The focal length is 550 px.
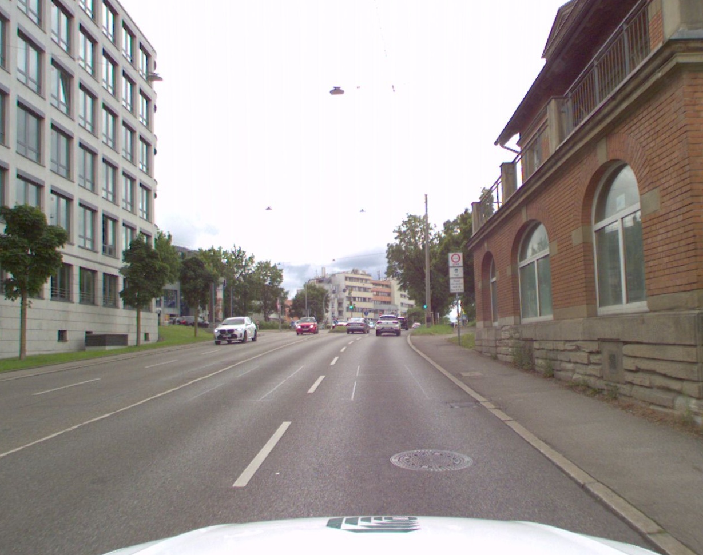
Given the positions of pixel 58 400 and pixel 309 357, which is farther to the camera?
pixel 309 357

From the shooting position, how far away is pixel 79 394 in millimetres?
11532

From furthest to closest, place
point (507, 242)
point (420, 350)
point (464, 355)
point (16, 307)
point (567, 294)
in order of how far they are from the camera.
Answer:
point (16, 307)
point (420, 350)
point (464, 355)
point (507, 242)
point (567, 294)

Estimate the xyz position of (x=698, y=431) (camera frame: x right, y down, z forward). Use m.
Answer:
(3.95, 1.73, 6.11)

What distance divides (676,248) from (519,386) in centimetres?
440

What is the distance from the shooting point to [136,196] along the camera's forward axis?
39070mm

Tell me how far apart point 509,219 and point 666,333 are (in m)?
8.37

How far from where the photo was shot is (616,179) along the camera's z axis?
372 inches

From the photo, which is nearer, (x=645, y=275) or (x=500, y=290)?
(x=645, y=275)

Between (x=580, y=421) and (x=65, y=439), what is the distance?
6593mm

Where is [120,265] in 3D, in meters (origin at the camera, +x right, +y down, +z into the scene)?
(-14.72, -0.69, 36.10)

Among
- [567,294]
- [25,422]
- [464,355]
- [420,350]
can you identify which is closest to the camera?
[25,422]

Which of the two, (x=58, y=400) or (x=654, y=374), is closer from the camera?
(x=654, y=374)

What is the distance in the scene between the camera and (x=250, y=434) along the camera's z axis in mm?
6974

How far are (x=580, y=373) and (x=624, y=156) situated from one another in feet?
12.6

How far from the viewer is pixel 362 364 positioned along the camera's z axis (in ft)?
54.4

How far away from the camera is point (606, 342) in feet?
28.9

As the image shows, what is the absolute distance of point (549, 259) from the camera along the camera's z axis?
11550mm

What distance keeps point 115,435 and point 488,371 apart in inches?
343

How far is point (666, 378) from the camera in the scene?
22.9 feet

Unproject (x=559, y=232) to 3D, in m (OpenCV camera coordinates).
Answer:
(4.19, -0.86, 11.08)

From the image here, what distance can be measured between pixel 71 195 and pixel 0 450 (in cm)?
2713

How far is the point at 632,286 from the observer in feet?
28.2
